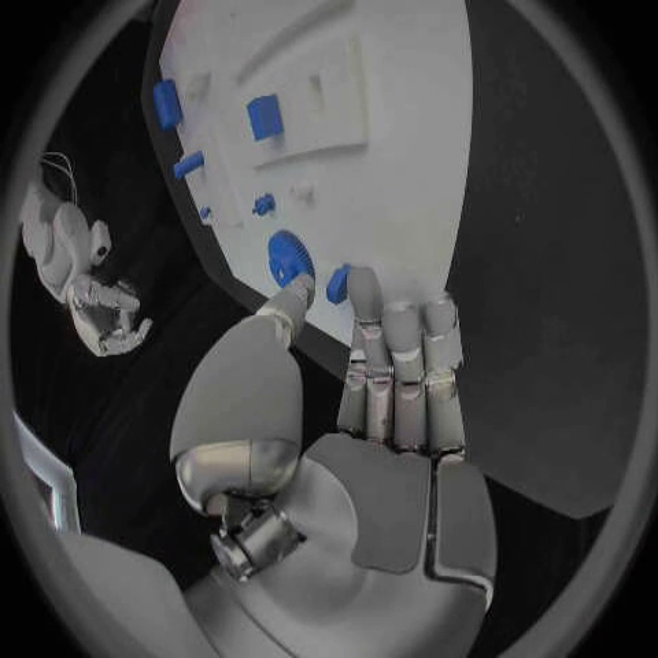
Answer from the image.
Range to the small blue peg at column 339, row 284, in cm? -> 13.9 cm
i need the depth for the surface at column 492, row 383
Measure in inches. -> 4.9 in
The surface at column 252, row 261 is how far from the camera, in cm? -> 26.6 cm
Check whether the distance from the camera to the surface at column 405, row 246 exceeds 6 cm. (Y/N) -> Y
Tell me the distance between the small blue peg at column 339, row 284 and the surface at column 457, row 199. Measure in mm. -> 91 mm
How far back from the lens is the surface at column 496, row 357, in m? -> 0.110 m
